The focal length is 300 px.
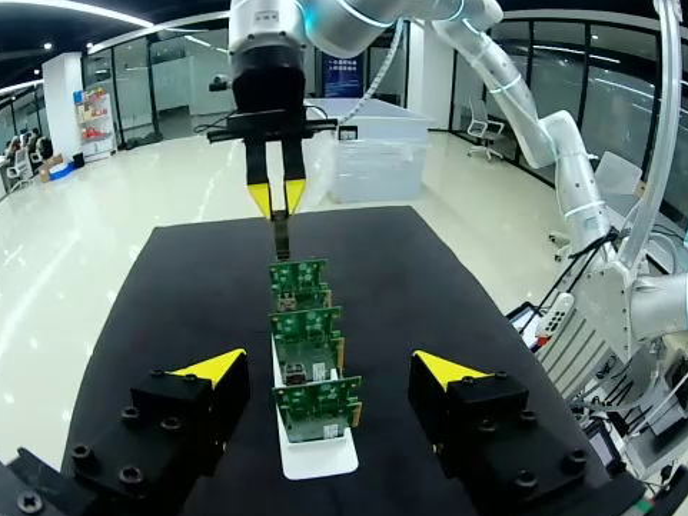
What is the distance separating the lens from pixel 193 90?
4.282m

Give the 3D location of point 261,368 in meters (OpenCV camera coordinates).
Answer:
(-0.111, 0.149, 0.376)

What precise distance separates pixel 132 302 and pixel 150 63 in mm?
5748

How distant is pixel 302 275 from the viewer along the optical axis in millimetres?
329

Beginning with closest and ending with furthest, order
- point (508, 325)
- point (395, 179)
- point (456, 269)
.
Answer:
point (508, 325) < point (456, 269) < point (395, 179)

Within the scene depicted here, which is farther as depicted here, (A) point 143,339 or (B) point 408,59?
(B) point 408,59

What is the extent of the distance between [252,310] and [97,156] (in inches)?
237.66

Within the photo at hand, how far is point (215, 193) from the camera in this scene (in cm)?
268.9

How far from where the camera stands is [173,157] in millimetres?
3740

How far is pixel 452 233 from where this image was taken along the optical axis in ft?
7.446

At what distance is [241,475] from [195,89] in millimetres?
5743

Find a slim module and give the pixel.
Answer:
(283, 235)

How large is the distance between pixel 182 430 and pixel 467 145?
18.921ft

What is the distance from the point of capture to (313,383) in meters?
0.202

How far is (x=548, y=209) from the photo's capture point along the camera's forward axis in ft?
9.273

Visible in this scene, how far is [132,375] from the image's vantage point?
0.330 m

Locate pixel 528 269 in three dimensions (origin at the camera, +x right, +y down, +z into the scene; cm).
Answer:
(134.2, 9.7, 190.0)

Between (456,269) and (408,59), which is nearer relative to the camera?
(456,269)
